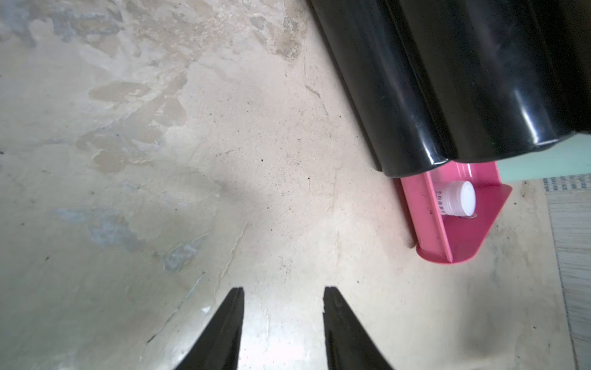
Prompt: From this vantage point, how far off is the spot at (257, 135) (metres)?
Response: 0.156 m

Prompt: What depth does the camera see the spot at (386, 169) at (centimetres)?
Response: 20.5 cm

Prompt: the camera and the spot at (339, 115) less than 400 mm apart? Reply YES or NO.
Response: YES

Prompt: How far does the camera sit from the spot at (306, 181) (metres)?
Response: 0.173 m

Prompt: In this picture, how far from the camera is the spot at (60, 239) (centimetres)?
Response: 9.6 cm

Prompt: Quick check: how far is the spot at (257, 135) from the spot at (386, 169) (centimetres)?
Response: 12.8 cm

